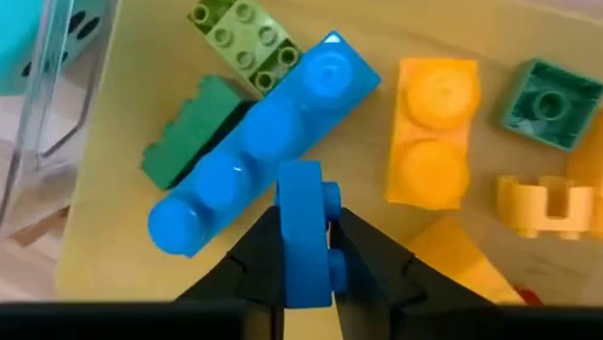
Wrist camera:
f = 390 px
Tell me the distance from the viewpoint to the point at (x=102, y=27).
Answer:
around 0.220 meters
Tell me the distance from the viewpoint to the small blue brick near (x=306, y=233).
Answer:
around 0.086 meters
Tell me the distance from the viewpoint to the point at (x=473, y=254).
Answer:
around 0.165 meters
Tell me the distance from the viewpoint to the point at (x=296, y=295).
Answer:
around 0.083 meters
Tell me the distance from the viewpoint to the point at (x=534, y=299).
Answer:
around 0.207 meters
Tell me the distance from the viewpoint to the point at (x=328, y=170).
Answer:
around 0.220 meters
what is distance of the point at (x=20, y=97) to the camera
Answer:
around 0.242 meters
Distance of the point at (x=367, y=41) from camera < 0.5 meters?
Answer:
yep
